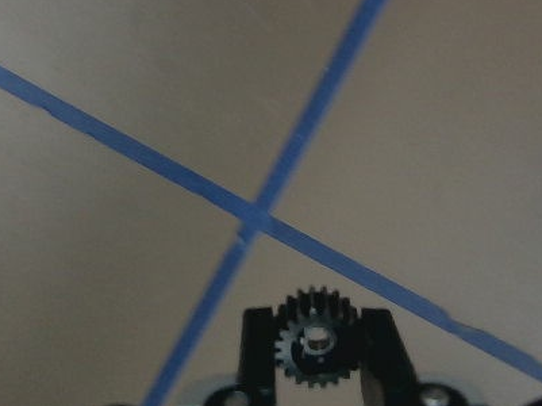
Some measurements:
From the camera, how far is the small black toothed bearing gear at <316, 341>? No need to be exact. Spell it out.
six inches

